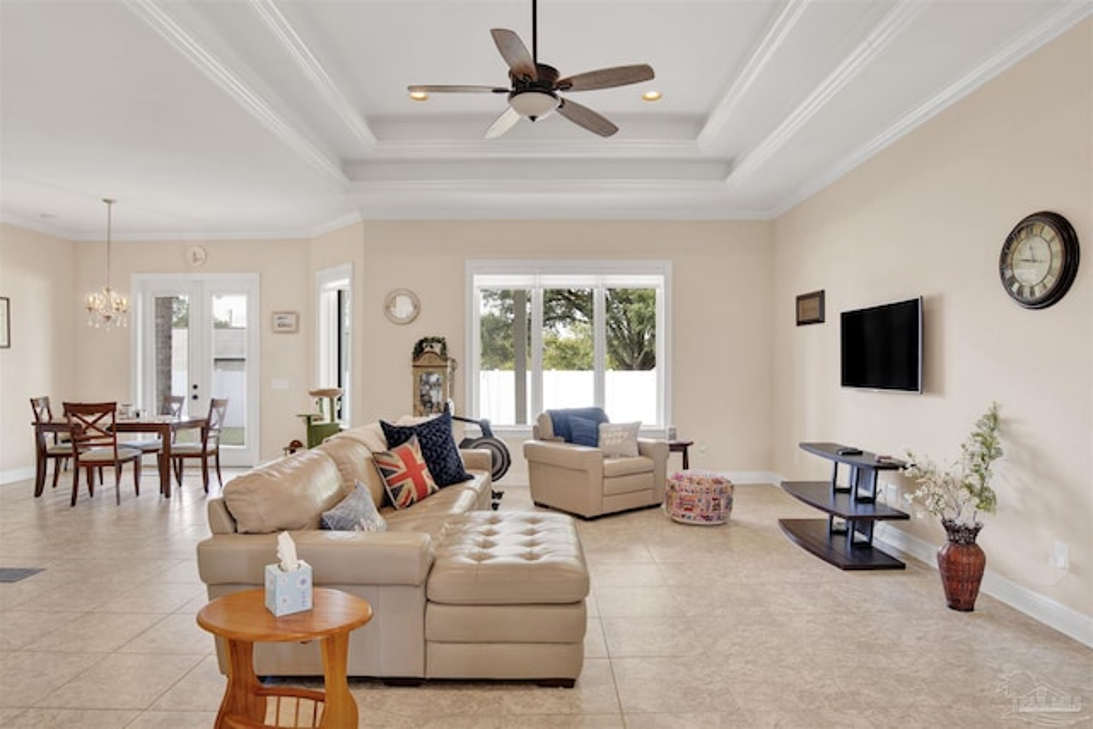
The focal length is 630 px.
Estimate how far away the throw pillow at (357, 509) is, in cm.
276.8
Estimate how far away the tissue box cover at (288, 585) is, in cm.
194.6
